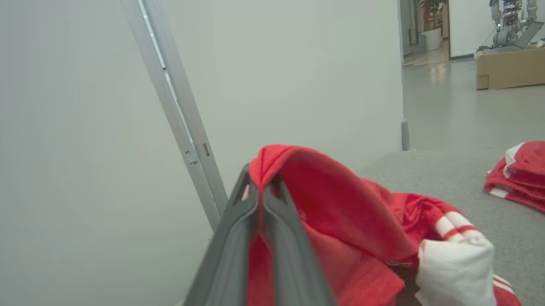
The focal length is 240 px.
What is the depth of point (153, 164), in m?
0.544
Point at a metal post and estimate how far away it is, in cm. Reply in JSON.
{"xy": [175, 106], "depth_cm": 55.3}
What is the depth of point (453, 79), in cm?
253.4
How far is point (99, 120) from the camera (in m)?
0.475
